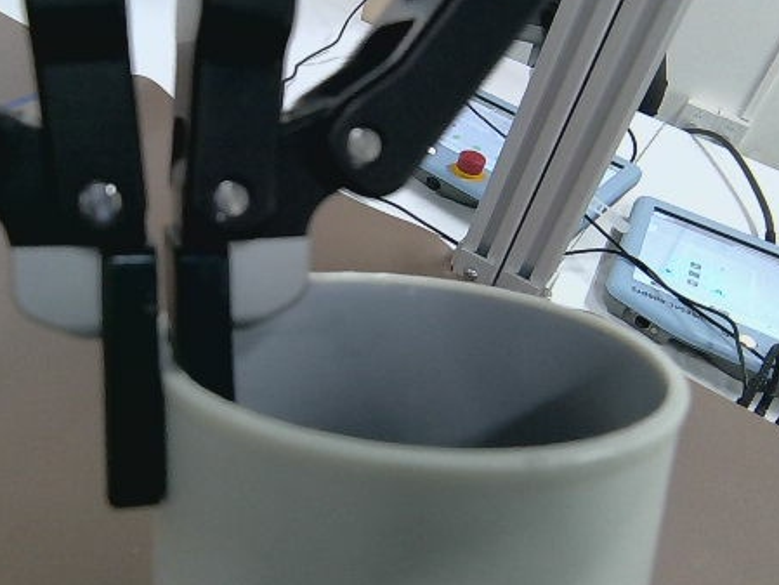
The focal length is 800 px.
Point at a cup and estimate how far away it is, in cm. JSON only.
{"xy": [424, 492], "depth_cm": 10.4}
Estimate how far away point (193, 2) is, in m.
0.115
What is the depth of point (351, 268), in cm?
56.4
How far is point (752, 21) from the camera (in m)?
2.077
